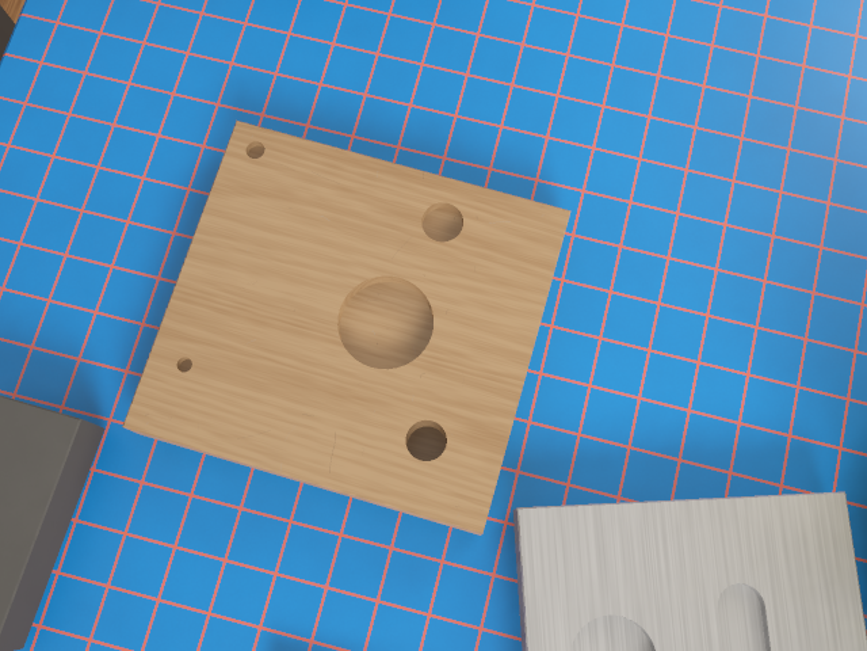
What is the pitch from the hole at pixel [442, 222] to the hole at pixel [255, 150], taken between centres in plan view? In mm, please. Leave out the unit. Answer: 70
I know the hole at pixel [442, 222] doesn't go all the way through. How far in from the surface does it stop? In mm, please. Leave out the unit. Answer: 5
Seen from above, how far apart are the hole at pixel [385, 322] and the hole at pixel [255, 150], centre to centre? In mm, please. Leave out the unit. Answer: 77
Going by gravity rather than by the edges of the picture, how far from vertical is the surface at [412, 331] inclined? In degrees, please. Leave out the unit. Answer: 90
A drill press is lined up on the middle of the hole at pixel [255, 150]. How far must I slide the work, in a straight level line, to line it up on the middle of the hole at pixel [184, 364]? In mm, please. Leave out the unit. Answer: 78
